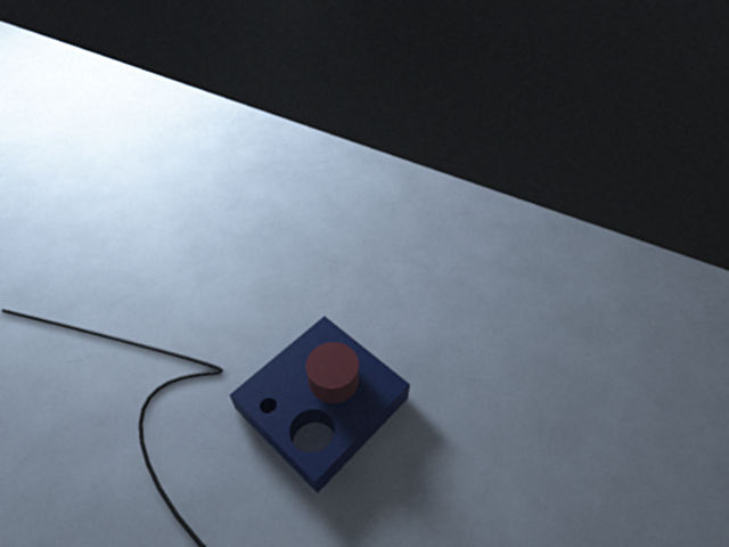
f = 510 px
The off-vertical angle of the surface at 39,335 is 90 deg.
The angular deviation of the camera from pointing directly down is 40 deg.
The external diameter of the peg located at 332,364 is 52 millimetres.
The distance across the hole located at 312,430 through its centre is 43 millimetres.
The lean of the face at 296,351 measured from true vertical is 90 deg.
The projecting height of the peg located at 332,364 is 31 millimetres.
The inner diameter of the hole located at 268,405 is 17 millimetres.
